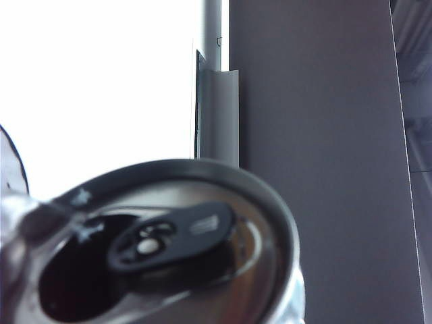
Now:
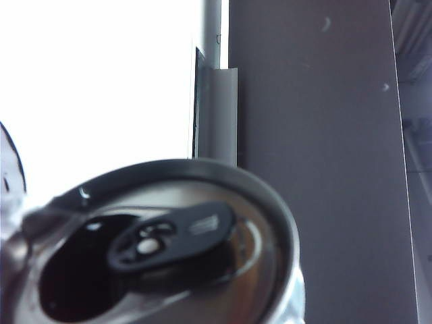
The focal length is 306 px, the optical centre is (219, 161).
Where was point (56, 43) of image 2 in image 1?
[56, 47]
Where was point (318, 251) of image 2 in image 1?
[322, 252]
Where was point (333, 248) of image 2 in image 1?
[337, 249]
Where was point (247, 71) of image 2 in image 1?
[248, 72]
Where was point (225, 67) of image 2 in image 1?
[226, 70]
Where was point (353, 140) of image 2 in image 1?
[355, 140]
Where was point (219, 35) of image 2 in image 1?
[219, 37]
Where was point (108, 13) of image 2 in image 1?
[108, 16]
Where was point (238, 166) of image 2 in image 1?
[239, 166]
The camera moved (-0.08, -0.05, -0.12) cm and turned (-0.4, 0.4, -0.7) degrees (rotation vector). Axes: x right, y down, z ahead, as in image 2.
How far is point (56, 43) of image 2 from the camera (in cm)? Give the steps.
Same point in image 1: (56, 47)
Lens distortion: small
Corrected for the turn = (56, 47) rotated by (0.4, -0.4, 0.7) degrees = (54, 42)
Disparity in x = 54 − 56 = -2 px, too small to triangulate
Depth by eye ≈ 24.9 cm
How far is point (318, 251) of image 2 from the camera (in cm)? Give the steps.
Same point in image 1: (322, 252)
Lens distortion: small
Corrected for the turn = (322, 252) rotated by (0.4, -0.4, 0.7) degrees = (318, 251)
Disparity in x = 318 − 318 = 0 px, too small to triangulate
Depth by eye ≈ 51.6 cm
